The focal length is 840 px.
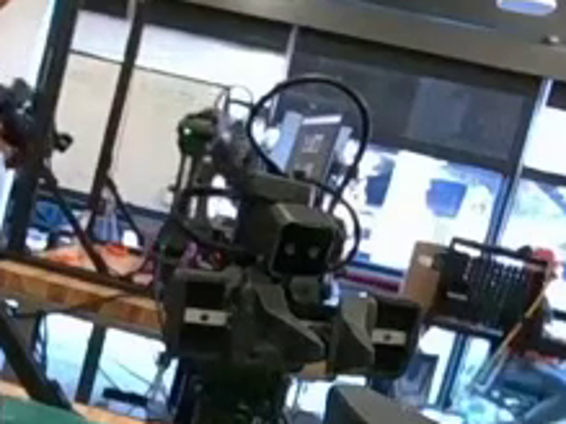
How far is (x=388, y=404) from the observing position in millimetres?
103

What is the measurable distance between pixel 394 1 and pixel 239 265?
4.113 m

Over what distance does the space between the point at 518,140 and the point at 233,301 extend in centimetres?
416.0

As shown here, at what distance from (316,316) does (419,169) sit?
4016mm

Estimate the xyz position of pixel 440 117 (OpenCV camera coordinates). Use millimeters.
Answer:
(760, -464, 4577)

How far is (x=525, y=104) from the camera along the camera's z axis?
4.567m

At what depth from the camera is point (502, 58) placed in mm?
4555

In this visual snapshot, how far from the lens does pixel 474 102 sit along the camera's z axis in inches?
180.08

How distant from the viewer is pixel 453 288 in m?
4.086

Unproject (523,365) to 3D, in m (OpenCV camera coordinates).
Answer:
(1.054, 0.703, 4.050)

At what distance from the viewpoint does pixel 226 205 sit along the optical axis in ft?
2.309

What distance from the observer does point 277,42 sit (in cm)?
460.6

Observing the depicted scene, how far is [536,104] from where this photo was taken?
4.551 m

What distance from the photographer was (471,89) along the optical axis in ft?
15.012

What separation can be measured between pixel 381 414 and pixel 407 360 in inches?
22.03

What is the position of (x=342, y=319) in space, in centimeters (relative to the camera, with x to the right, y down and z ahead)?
(3.8, 7.5, 59.8)
